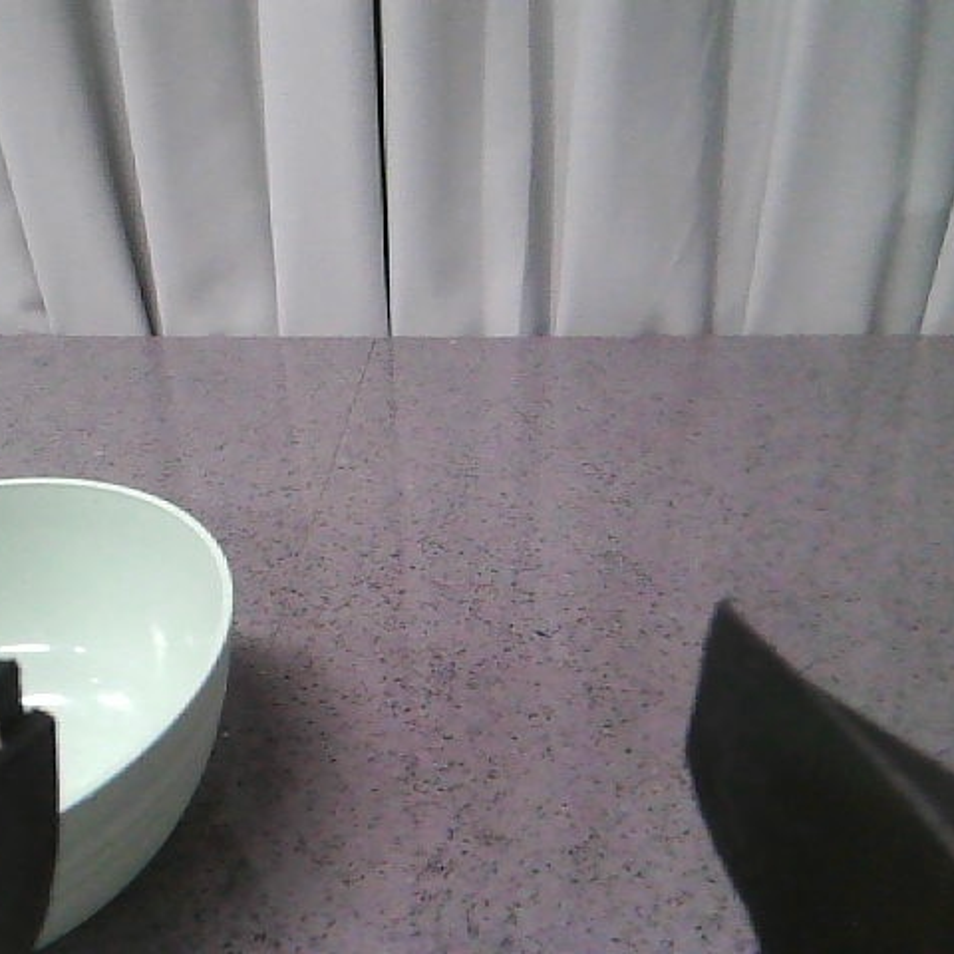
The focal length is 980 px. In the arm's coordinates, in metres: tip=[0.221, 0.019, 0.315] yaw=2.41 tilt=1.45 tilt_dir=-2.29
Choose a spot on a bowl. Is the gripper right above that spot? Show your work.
Bowl: pixel (84, 581)
Where the gripper would land: below the image
Error right in the image: about -0.128 m
Error up in the image: about 0.250 m
Image right, in the arm's axes = (cos(yaw), sin(yaw)) = (cos(2.41), sin(2.41)) = (-0.744, 0.668)
Image up, in the arm's axes = (-sin(yaw), cos(yaw)) = (-0.668, -0.744)
Move = error right * image right + error up * image up = -0.128 * (-0.744, 0.668) + 0.250 * (-0.668, -0.744) = (-0.072, -0.272) m
New position = tip + move = (0.221, 0.019) + (-0.072, -0.272) = (0.149, -0.253) m
Distance to move = sqrt((-0.072)^2 + (-0.272)^2) = 0.281 m
Lined up (within 0.02 m)? 0.281 >= 0.02, so no
